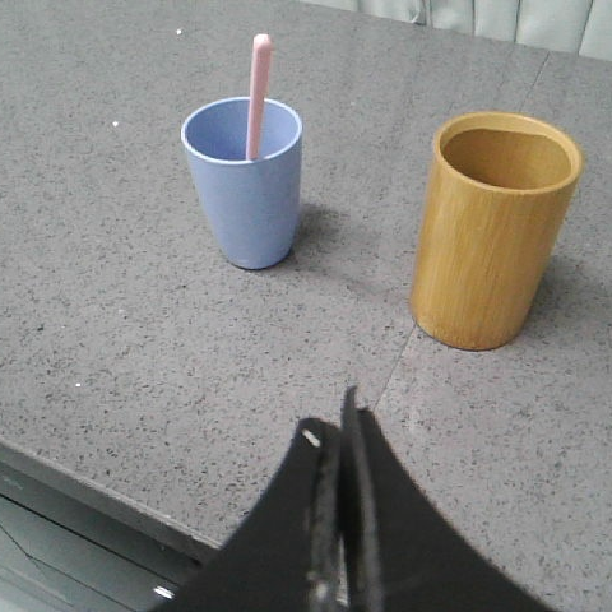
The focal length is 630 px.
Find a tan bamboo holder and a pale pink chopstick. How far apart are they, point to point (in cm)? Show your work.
Tan bamboo holder: pixel (504, 172), depth: about 39.8 cm
Pale pink chopstick: pixel (260, 60), depth: about 29.7 cm
Difference in the image plane: about 14.7 cm
Depth difference = 39.8 - 29.7 = 10.1 cm
Total distance = sqrt(difference in the image plane^2 + depth difference^2) = sqrt(14.7^2 + 10.1^2) = 17.8 cm
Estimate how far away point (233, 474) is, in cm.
35.6
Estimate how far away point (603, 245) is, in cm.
49.0
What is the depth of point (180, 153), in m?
0.58
